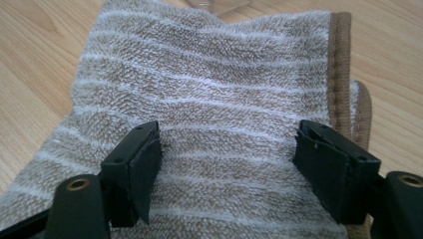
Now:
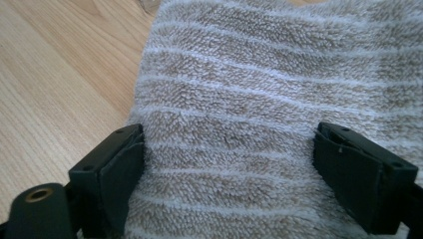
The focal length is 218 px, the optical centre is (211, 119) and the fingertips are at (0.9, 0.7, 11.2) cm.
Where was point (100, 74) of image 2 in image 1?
[52, 89]
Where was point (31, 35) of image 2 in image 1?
out of view
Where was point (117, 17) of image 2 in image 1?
[73, 33]
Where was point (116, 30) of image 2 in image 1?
[72, 46]
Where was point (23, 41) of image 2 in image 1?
out of view
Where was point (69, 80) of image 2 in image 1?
[18, 95]
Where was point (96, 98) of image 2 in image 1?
[46, 113]
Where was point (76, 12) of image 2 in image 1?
[30, 28]
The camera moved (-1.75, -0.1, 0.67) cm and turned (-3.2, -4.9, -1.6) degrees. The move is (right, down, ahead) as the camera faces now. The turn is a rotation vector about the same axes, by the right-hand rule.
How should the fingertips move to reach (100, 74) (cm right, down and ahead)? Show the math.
In image 1: (52, 89)
Lens distortion: small
With the camera's turn undone = (52, 89) rotated by (3.2, 4.9, 1.6) degrees = (79, 75)
Shift in x = 79 - 100 = -21 px
Pixels from centre = 79 - 211 = -132 px
Depth = (focal length · move right - pixels from centre · move ahead) / shift = (218 · (-1.75) - (-132) · 0.67) / (-21) = (-381.5 - (-88.44)) / (-21) = -293.06 / (-21) = 14.0 cm
Right of the camera = (x - centre x) · depth / focal length = (100 - 211) · 14.0 / 218 = -7.1 cm
Down from the camera = (y - centre y) · depth / focal length = (74 - 119) · 14.0 / 218 = -2.9 cm
Offset = (right, down, depth) - fingertips = (-7.1, -2.9, 14.0) - (0.9, 0.7, 11.2) = (-8.0, -3.6, 2.8) cm
If I closed now, would that point be between the fingertips? no
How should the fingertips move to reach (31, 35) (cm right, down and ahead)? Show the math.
In image 1: out of view, so can't triangulate
Depth ≈ 14.6 cm
Right of the camera ≈ -12.2 cm
Down from the camera ≈ -5.7 cm
Offset = (right, down, depth) - fingertips = (-12.2, -5.7, 14.6) - (0.9, 0.7, 11.2) = (-13.1, -6.4, 3.4) cm
If I closed now, would that point be between the fingertips? no
